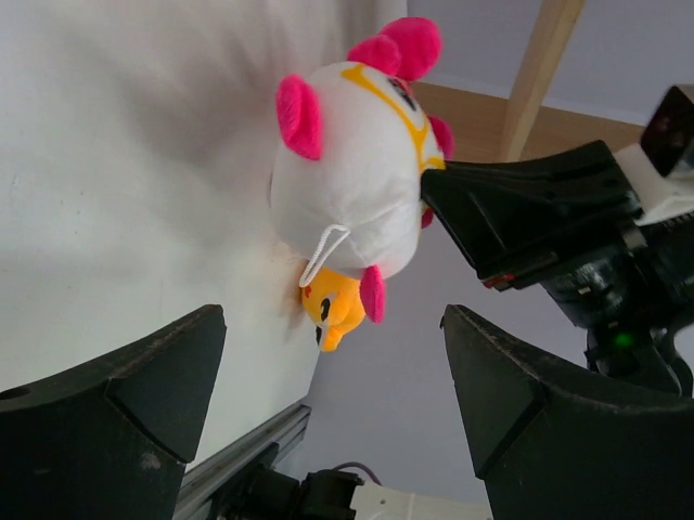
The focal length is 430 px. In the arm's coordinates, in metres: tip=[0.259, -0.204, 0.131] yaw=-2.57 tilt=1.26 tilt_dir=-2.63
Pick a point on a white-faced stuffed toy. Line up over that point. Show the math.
White-faced stuffed toy: at (360, 141)
Where the gripper would land: (42, 232)
Offset right in the image ≈ 0.083 m
Offset up in the image ≈ 0.009 m
Image right, in the arm's axes = (cos(yaw), sin(yaw)) = (cos(-2.57), sin(-2.57)) = (-0.841, -0.541)
Image up, in the arm's axes = (-sin(yaw), cos(yaw)) = (0.541, -0.841)
Move = offset right × image right + offset up × image up = 0.083 × (-0.841, -0.541) + 0.009 × (0.541, -0.841) = (-0.065, -0.052) m
New position = tip + move = (0.259, -0.204) + (-0.065, -0.052) = (0.194, -0.256) m
Length of the move = √((-0.065)² + (-0.052)²) = 0.083 m
Lined up already (within 0.02 m)? 0.083 ≥ 0.02, so no
